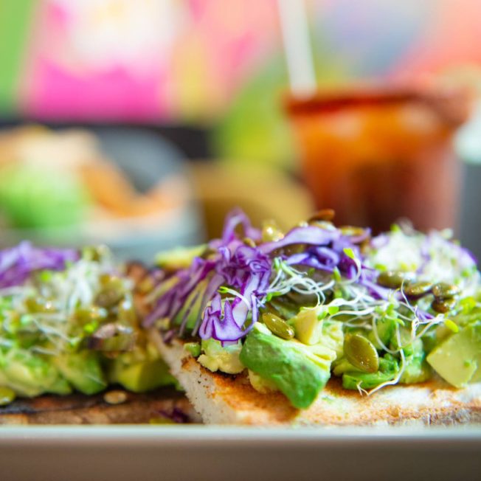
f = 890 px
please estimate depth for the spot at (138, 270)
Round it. I'd estimate 15 in.
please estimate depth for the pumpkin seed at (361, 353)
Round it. I'd estimate 11 in.
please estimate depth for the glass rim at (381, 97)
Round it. I'd estimate 17 in.
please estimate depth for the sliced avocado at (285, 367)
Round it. I'd estimate 10 in.
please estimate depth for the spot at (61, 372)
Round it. I'd estimate 12 in.
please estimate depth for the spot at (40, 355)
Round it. I'd estimate 12 in.
